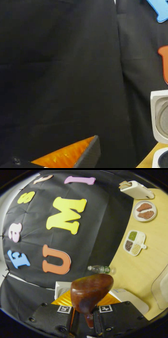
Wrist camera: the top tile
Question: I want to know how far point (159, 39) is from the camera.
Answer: 79.2 cm, roughly.

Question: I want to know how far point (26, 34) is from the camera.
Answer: 62.8 cm, roughly.

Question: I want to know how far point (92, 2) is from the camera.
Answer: 82.6 cm, roughly.

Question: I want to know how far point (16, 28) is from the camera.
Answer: 59.1 cm, roughly.

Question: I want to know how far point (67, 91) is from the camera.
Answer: 75.7 cm, roughly.

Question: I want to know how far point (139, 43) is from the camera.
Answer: 87.8 cm, roughly.

